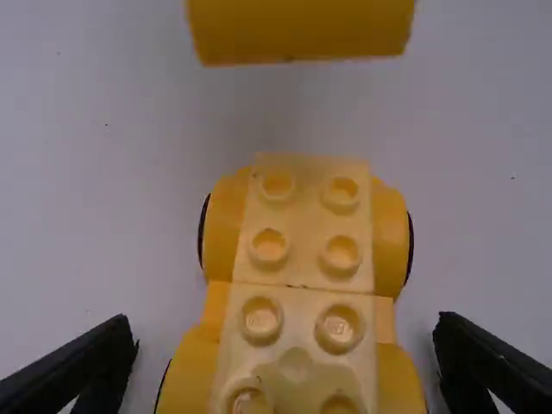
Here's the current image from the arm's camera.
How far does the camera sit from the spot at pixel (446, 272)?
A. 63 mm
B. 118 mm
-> B
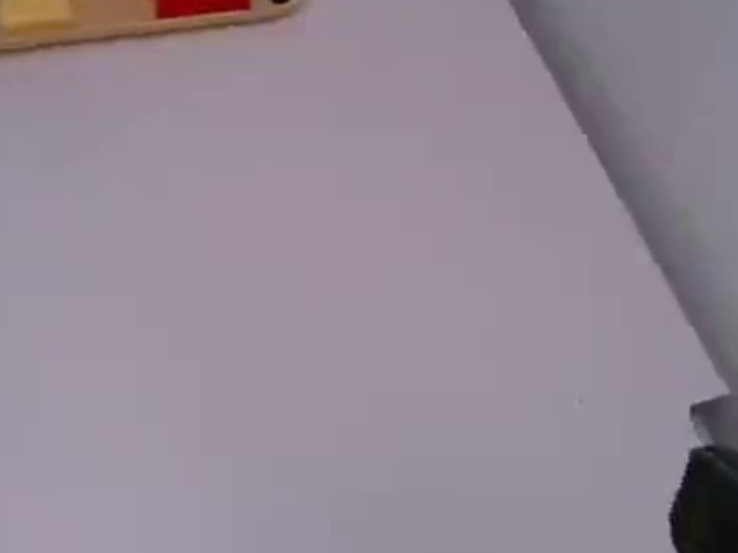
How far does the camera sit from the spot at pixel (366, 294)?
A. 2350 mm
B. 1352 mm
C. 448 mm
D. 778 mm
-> C
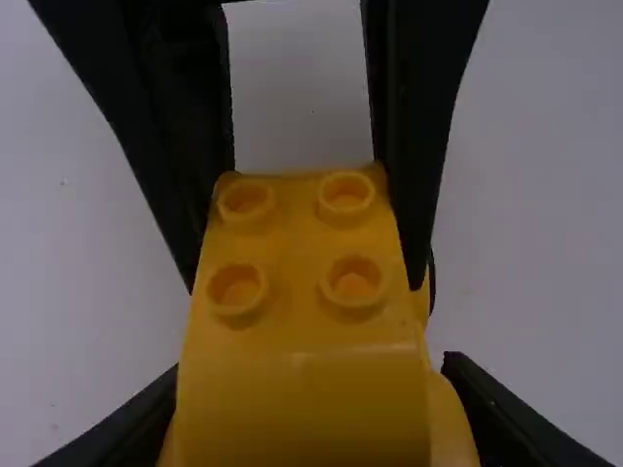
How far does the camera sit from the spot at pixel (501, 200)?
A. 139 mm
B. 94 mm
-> A
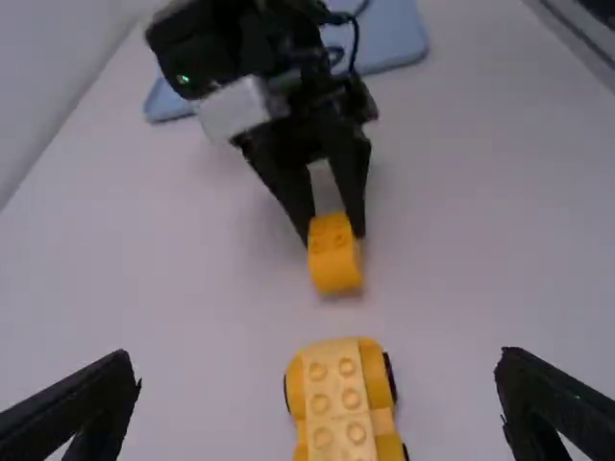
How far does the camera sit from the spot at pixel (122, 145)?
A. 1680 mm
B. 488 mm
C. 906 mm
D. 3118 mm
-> B
